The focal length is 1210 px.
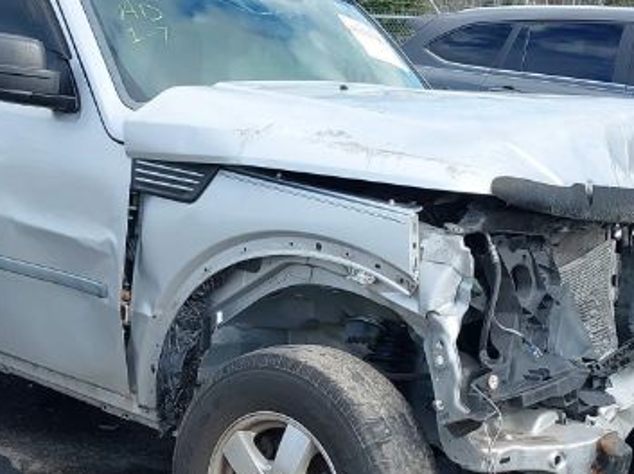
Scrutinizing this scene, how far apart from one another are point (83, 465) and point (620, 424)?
2.29 meters

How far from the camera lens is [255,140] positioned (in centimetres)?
348

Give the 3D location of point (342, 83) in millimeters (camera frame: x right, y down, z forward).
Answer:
(88, -563, 4578)

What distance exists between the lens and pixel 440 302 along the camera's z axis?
3120 mm

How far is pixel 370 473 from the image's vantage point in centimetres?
308

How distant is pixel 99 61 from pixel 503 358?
66.6 inches

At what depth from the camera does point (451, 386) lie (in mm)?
3072

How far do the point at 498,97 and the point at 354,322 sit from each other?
3.58 ft

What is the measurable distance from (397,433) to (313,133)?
0.88 metres

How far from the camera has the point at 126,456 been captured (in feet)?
16.1

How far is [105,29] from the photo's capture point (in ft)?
13.6

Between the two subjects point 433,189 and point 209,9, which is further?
point 209,9

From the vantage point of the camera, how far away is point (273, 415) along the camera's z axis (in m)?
3.31

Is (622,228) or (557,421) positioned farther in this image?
(622,228)

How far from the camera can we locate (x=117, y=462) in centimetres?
486

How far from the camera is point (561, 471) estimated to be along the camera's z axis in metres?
3.19

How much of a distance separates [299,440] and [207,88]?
1237mm

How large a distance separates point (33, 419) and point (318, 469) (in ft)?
7.69

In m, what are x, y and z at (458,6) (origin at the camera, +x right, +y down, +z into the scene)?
(3.71, -6.05, 33.14)

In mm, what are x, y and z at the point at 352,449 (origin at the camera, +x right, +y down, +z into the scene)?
(93, 550, 3110)

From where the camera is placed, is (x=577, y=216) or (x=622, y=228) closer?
(x=577, y=216)
